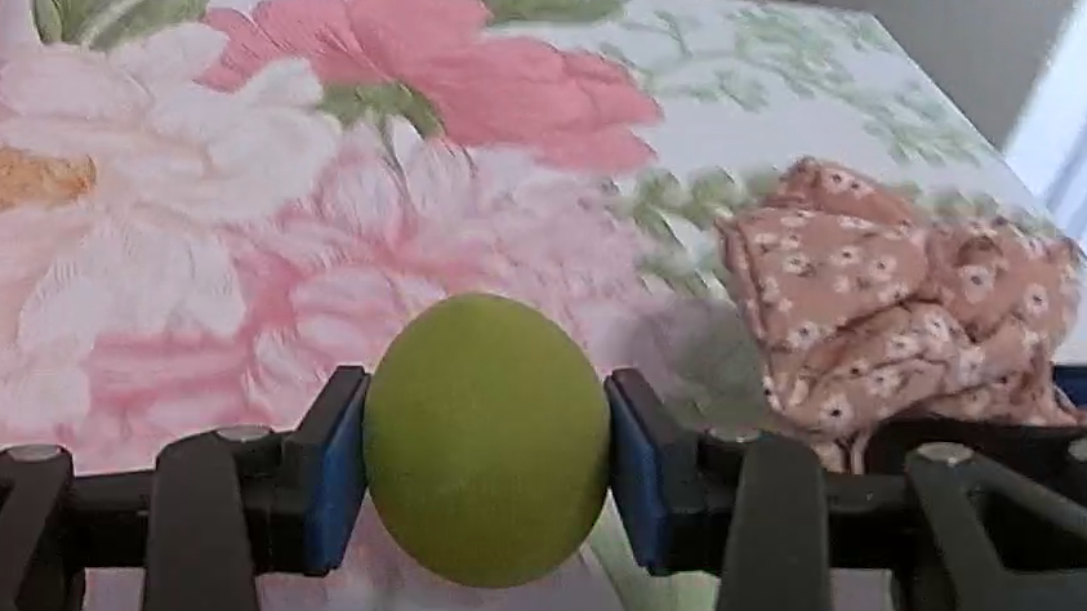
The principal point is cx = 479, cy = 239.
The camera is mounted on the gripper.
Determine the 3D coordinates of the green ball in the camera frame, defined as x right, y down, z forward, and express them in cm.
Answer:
(0.1, 3.6, 12.6)
